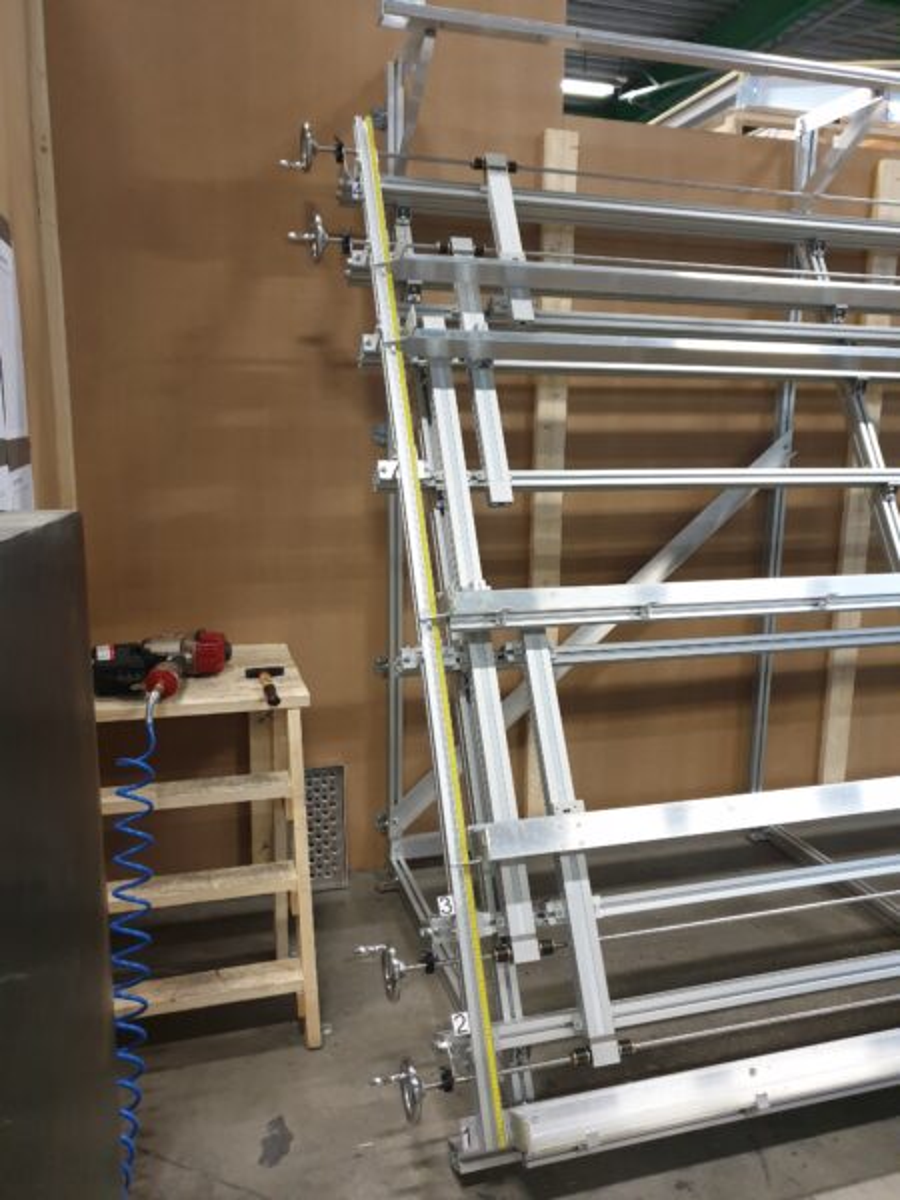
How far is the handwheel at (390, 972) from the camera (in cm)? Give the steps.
Opposite edges: (358, 945), (398, 998)
Actual size ~ 15.0 cm
Size in the image = sqrt((398 - 358)**2 + (998 - 945)**2) = 66 px
Focal length ~ 900 px
Distance = focal length * actual size / size in the image = 900 * 15.0 / 66 = 204.5 cm
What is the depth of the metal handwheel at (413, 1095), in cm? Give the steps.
Opposite edges: (404, 1114), (451, 1070)
Actual size ~ 14.1 cm
Size in the image = sqrt((451 - 404)**2 + (1114 - 1070)**2) = 64 px
Distance = focal length * actual size / size in the image = 900 * 14.1 / 64 = 198.3 cm
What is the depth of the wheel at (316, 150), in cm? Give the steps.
Opposite edges: (278, 161), (344, 161)
Actual size ~ 17.4 cm
Size in the image = 344 - 278 = 66 px
Distance = focal length * actual size / size in the image = 900 * 17.4 / 66 = 237.3 cm
